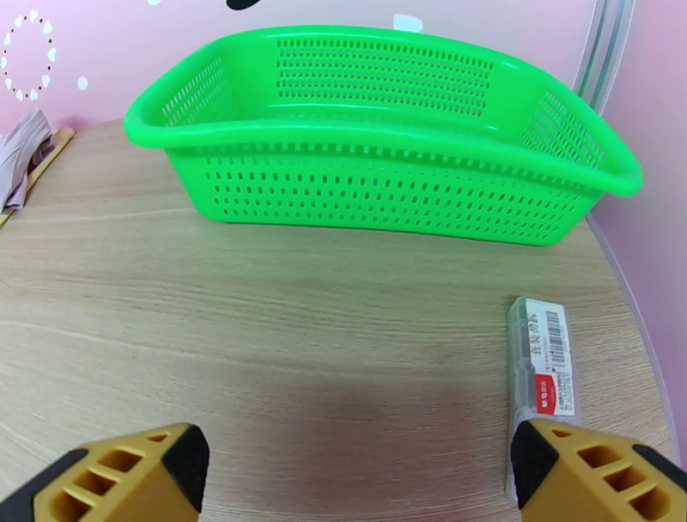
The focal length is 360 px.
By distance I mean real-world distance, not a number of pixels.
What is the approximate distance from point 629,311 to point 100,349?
0.385 metres

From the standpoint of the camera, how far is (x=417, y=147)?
16.5 cm

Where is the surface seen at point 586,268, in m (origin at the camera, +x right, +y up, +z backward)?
(0.189, 0.002, -0.253)

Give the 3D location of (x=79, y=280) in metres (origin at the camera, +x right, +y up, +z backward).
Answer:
(-0.208, -0.007, -0.208)

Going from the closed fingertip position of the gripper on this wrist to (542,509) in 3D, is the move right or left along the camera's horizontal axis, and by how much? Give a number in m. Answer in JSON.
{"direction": "right", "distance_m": 0.046}

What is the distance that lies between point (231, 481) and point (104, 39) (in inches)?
20.11

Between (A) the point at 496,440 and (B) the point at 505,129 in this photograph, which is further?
(B) the point at 505,129

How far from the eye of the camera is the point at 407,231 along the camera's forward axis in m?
0.261

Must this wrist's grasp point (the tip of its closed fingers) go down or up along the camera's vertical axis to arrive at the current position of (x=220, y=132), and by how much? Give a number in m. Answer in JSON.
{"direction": "up", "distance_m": 0.116}

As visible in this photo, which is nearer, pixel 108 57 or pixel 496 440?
pixel 496 440

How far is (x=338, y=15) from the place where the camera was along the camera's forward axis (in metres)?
0.317

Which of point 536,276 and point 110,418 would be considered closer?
point 110,418

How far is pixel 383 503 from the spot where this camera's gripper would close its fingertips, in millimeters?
81

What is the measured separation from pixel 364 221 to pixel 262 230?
0.240ft

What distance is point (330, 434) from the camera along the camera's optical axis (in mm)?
165

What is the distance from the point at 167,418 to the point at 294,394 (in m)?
0.072

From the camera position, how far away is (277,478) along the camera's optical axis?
147 millimetres

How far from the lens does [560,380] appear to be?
0.170m

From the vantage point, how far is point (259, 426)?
16.3cm

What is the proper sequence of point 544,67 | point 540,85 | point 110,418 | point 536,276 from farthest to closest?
point 544,67, point 540,85, point 536,276, point 110,418

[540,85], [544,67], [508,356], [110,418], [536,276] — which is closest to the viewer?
[110,418]

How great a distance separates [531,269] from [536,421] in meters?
0.186

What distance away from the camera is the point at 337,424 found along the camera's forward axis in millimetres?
168

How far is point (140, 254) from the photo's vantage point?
0.751ft

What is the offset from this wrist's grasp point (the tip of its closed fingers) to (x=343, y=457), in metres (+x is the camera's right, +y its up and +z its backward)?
(-0.009, -0.041, -0.067)

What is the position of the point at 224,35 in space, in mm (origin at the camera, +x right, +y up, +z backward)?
(-153, 272, -327)

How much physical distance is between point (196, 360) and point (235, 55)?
1.004 feet
